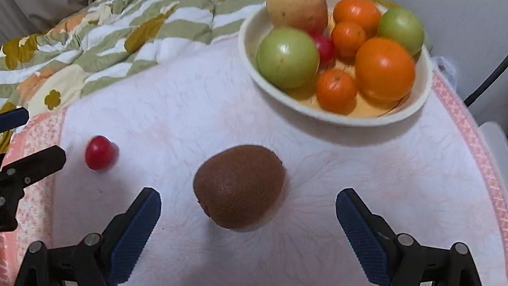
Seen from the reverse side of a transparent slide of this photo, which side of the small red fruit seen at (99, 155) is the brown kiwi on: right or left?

left

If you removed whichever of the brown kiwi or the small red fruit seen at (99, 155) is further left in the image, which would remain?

the brown kiwi

